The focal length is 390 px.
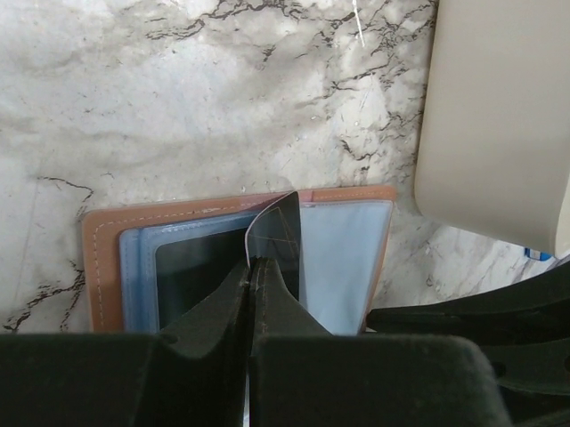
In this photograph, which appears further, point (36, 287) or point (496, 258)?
point (496, 258)

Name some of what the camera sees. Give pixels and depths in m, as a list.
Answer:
- black credit card (280, 227): 0.165 m

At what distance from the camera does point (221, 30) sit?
0.440 feet

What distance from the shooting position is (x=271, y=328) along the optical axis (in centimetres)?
8.0

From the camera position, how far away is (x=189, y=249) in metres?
0.139

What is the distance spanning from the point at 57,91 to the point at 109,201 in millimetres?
35

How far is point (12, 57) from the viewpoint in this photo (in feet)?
0.316

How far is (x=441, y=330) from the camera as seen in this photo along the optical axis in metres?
0.209

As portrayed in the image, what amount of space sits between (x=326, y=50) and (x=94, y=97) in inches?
3.99

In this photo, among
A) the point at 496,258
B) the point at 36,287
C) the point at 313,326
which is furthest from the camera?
the point at 496,258

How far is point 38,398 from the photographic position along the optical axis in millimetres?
30

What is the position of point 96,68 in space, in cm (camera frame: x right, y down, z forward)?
(-5.5, -4.2, 11.0)

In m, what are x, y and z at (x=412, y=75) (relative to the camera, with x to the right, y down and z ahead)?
(0.071, -0.077, 0.218)

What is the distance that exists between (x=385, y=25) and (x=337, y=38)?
3.7cm

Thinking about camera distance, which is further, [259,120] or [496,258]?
[496,258]

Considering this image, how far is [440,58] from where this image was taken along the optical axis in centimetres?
21.6

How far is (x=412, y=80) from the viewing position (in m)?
0.219

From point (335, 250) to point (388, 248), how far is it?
61mm
